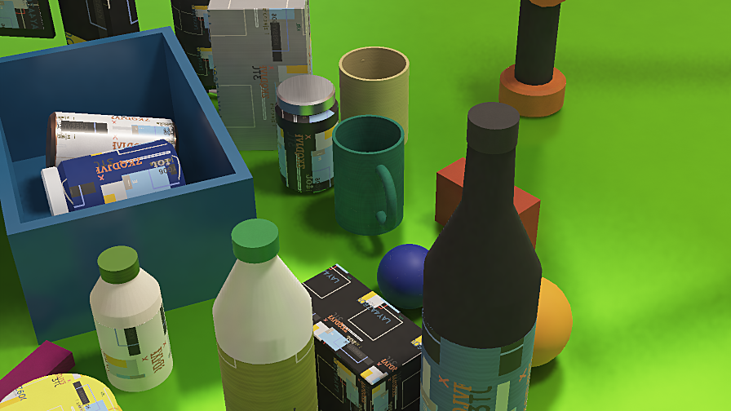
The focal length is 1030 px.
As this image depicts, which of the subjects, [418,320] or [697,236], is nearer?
[418,320]

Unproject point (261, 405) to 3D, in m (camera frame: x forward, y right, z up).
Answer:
(0.705, -0.071, -0.137)

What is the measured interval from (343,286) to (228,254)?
0.138 meters

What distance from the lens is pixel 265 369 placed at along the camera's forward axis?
683mm

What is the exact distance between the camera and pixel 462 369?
669 millimetres

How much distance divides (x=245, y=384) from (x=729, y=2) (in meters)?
0.972

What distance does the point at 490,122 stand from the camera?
58.8 centimetres

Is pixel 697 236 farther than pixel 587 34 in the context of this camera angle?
No

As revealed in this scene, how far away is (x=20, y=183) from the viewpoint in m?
1.059

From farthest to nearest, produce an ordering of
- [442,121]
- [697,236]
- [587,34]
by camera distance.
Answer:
[587,34] > [442,121] > [697,236]

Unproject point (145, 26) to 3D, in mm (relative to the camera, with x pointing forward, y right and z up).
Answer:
(1345, -288, 234)

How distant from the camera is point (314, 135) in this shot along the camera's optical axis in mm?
997

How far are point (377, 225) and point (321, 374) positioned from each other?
232 millimetres

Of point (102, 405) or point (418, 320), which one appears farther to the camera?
point (418, 320)

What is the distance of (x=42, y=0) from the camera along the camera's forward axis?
1.139 meters

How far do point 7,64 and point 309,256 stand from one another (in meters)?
0.365

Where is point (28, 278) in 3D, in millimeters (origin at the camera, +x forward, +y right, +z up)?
(833, -273, -59)

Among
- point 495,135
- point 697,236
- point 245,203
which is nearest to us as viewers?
point 495,135

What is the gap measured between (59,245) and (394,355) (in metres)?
0.289

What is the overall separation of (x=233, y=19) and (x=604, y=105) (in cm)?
43.8

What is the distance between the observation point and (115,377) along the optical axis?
2.711ft

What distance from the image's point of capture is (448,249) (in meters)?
0.638

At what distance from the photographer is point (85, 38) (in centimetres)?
116.5
